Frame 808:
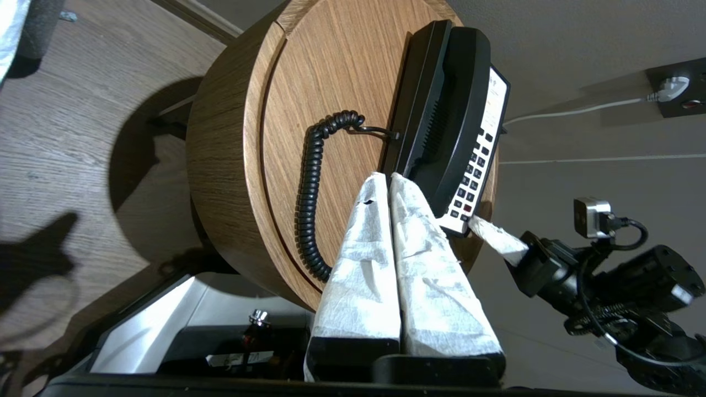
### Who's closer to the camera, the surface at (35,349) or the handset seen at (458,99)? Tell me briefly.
That's the handset seen at (458,99).

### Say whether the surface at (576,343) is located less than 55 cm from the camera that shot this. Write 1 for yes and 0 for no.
0

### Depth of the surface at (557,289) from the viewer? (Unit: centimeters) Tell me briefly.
40.4 cm.

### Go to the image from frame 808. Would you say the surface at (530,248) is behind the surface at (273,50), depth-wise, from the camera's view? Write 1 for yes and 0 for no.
1

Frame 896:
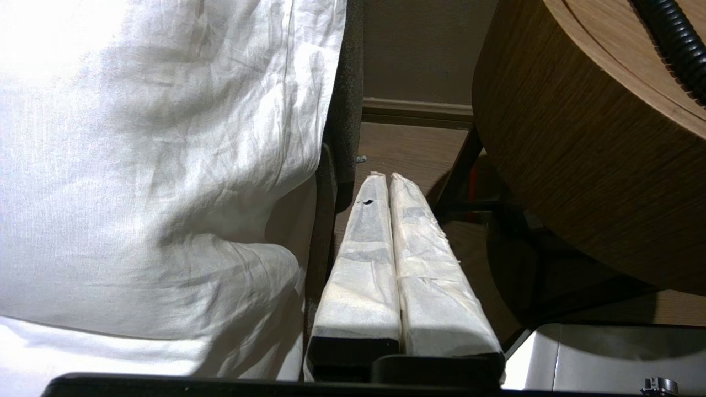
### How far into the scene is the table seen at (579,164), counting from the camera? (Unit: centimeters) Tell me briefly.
It's about 26.7 cm away.

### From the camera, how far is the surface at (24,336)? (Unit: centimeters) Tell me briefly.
The surface at (24,336) sits about 16.3 cm away.

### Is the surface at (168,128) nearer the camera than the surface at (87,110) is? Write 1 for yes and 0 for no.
0

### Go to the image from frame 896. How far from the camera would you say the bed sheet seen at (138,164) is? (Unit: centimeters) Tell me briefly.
Its depth is about 14.9 cm.

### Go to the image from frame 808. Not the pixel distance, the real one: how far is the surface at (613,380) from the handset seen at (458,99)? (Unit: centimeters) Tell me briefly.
The distance is about 84.8 cm.

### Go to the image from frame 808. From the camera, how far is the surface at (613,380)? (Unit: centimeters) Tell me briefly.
I'd say 81.6 cm.

